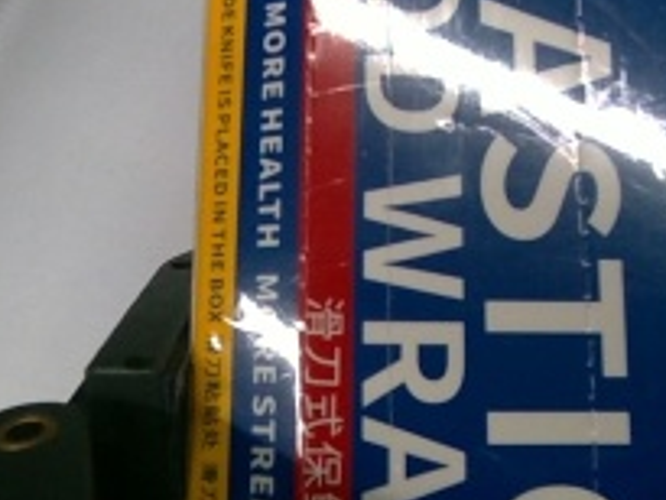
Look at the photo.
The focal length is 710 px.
Input: Depth estimate for pixel column 177, row 60, please. Use metres.
Output: The camera is 0.218 m from pixel column 177, row 60.
Input: Taking 0.4 m as the threshold, is pixel column 17, row 167 beyond it from the camera?
Output: no
Input: Depth of pixel column 125, row 183 from the viewer? Use metres.
Output: Looks like 0.211 m.
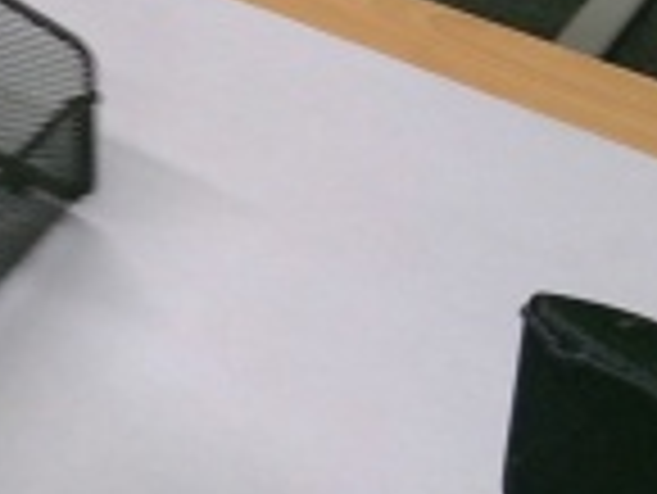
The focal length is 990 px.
Input: Depth estimate for pixel column 323, row 2, please. Use metres.
Output: The camera is 0.489 m from pixel column 323, row 2.
Input: Taking 0.5 m as the threshold, is pixel column 219, row 373 beyond it from the camera?
Output: no
Input: Depth of pixel column 242, row 210 from the viewer? Use metres.
Output: Looks like 0.374 m.
